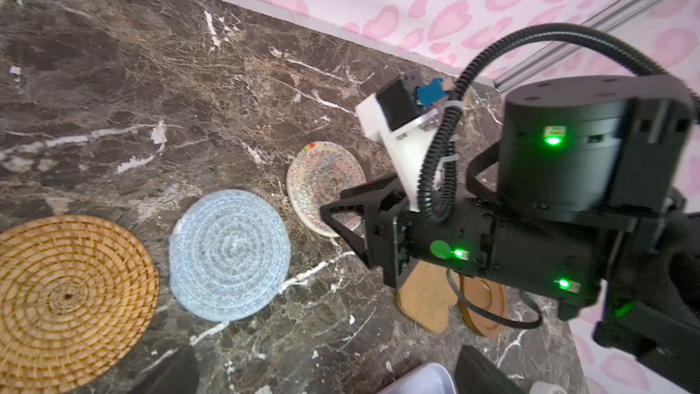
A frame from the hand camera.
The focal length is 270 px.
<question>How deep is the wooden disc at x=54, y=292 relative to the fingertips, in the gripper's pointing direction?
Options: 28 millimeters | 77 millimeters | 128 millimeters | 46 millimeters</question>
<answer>77 millimeters</answer>
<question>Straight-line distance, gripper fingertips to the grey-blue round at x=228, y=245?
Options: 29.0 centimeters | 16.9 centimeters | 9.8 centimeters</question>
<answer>16.9 centimeters</answer>
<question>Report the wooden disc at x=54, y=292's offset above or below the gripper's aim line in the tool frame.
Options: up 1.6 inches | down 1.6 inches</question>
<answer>down 1.6 inches</answer>
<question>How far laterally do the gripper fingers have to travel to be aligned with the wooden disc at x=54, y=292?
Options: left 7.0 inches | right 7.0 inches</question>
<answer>left 7.0 inches</answer>
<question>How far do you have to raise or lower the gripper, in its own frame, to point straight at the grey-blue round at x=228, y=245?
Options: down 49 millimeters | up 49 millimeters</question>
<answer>down 49 millimeters</answer>
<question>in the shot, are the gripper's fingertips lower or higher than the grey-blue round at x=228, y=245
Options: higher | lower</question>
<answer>lower</answer>
